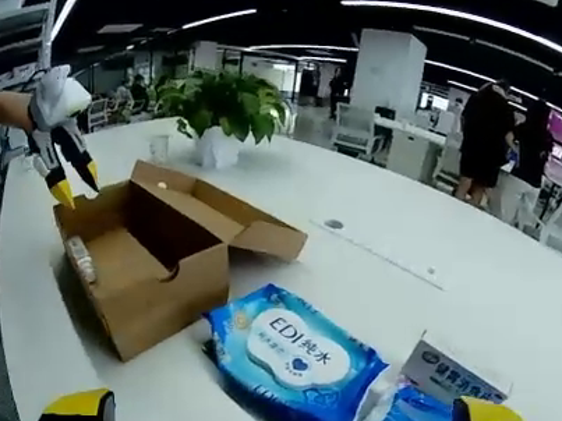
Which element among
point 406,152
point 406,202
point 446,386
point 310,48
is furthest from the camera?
point 310,48

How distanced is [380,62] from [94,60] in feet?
18.894

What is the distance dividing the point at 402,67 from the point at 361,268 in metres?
5.577

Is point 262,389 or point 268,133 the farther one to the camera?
point 268,133

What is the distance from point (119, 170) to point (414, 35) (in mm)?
5938

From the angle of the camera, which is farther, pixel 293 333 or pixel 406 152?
pixel 406 152

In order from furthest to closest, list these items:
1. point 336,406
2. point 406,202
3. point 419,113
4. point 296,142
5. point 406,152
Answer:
point 419,113 > point 406,152 > point 296,142 > point 406,202 > point 336,406

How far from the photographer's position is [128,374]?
0.239m

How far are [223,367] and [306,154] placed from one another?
974mm

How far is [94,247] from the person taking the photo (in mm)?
429

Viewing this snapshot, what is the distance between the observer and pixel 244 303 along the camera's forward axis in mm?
302

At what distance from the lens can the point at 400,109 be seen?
503.5 centimetres

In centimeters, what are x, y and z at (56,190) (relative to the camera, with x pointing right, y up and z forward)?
(-30.9, 4.3, 32.4)

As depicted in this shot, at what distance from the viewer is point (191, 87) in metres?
0.688

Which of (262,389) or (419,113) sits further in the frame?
(419,113)

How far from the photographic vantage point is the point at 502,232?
0.718m

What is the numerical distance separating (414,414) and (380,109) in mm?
5639

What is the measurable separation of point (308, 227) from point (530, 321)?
0.466m

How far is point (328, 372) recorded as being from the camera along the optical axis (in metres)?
0.235

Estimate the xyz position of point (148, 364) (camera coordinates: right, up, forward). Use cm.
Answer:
(-14.0, -15.5, 25.4)

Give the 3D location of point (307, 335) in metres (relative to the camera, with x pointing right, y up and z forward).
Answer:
(0.027, -0.124, 0.276)

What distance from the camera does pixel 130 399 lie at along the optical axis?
21.2 centimetres

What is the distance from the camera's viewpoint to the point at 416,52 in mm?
4757
